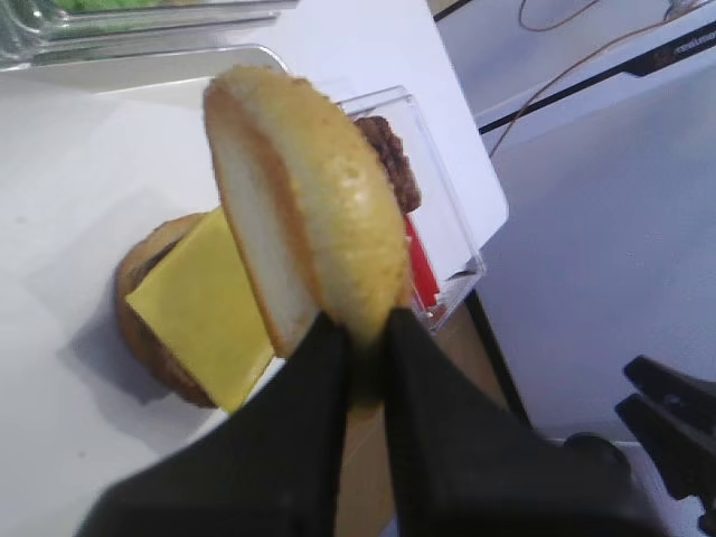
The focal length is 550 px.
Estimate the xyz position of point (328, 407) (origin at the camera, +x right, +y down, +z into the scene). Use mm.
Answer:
(-4, 24, 79)

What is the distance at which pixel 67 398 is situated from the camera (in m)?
0.261

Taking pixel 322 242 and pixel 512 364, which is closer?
pixel 322 242

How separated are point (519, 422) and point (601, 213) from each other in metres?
1.943

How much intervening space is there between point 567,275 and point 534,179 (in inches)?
14.50

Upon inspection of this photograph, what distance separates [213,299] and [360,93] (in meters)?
0.321

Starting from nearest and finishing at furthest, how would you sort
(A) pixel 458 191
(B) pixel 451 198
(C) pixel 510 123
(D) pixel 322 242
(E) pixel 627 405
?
(D) pixel 322 242 < (E) pixel 627 405 < (B) pixel 451 198 < (A) pixel 458 191 < (C) pixel 510 123

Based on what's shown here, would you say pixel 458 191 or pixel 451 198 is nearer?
pixel 451 198

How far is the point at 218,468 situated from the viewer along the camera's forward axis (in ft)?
0.197

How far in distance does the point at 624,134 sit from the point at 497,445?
190.2cm

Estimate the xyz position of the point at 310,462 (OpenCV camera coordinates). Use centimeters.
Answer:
(-0.5, 2.5, 6.2)

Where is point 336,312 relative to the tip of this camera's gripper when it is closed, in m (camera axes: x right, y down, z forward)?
(-0.006, -0.014, -0.012)

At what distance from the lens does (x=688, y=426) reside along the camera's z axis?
0.387 meters

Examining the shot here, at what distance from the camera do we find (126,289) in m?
0.288

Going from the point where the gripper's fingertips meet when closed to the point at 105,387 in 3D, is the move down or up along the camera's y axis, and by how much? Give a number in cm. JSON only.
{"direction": "down", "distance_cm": 4.5}

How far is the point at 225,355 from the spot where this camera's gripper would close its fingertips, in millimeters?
181

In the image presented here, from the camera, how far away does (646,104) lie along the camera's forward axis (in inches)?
66.68

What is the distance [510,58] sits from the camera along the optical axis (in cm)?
151.6

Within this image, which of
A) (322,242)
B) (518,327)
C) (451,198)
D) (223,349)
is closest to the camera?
(322,242)

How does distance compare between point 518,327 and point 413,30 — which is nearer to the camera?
point 413,30

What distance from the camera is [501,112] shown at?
125.6 cm

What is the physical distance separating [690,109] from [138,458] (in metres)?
1.813

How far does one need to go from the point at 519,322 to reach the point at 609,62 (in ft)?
4.125

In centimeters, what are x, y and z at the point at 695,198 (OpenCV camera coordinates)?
(102.6, -13.6, 169.0)

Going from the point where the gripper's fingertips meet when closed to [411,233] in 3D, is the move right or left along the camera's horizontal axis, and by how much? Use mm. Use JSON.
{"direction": "right", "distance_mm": 43}

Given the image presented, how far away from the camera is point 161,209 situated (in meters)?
0.328

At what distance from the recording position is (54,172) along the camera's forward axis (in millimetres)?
282
